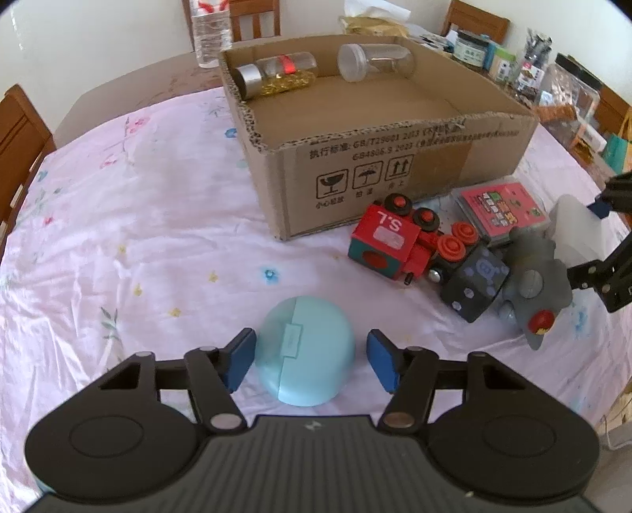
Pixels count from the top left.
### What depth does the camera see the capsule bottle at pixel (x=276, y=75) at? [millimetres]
The camera is 269mm from the capsule bottle at pixel (x=276, y=75).

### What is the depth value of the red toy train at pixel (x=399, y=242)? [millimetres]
It's roughly 165mm from the lens.

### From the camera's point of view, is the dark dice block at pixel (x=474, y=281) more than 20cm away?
no

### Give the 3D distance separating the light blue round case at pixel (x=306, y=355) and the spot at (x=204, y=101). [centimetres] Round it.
About 33cm.

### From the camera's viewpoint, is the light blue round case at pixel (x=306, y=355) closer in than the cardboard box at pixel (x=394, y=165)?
yes

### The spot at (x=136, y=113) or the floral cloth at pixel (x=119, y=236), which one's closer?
Closer: the floral cloth at pixel (x=119, y=236)

